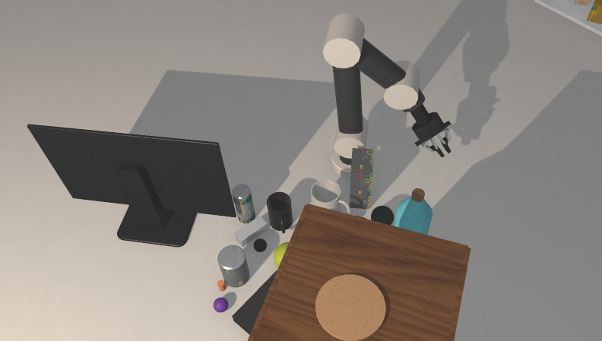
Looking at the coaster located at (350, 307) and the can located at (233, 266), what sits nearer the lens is the coaster.
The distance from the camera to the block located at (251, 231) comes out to 1.55 m.
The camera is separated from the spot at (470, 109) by 1.87 m.
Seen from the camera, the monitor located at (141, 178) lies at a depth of 1.42 m.
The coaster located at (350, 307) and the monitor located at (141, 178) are 0.84 m apart.
